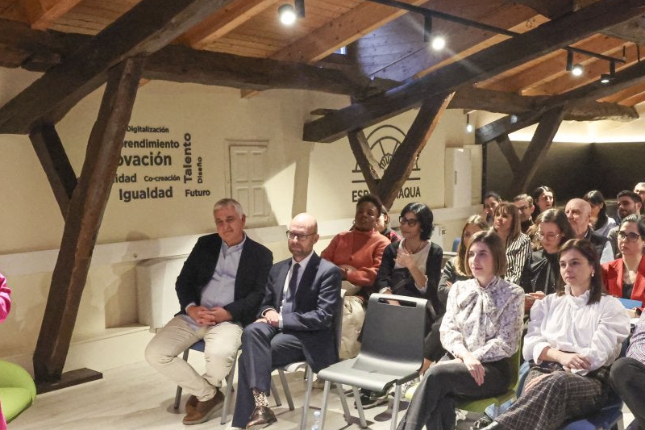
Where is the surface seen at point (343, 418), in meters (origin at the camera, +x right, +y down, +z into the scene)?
(0.13, 1.25, 4.77)

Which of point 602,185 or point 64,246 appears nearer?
point 64,246

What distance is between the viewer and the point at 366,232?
18.4 feet

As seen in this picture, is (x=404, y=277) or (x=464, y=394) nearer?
(x=464, y=394)

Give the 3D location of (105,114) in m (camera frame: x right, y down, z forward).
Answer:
(-1.38, -0.63, 5.11)

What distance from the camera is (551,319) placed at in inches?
142

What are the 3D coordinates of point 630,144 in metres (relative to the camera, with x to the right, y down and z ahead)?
(5.18, -1.19, 13.17)

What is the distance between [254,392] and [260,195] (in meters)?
3.60

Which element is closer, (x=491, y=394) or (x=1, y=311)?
(x=1, y=311)

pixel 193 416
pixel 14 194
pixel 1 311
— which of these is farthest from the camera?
pixel 14 194

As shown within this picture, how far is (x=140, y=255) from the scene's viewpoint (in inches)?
258

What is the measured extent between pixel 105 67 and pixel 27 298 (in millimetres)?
1870

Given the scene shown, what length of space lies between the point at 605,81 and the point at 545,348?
717 cm

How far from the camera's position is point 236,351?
468 centimetres

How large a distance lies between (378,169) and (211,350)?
15.0 ft

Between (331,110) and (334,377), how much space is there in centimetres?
454

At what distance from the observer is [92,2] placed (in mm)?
5559

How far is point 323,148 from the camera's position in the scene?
8.42 metres

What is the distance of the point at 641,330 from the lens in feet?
10.9

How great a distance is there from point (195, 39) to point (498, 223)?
2723mm

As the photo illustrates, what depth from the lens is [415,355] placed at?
13.6 feet

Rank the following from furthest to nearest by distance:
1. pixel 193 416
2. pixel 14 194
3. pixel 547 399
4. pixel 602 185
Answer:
pixel 602 185
pixel 14 194
pixel 193 416
pixel 547 399

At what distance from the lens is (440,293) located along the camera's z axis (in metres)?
4.72
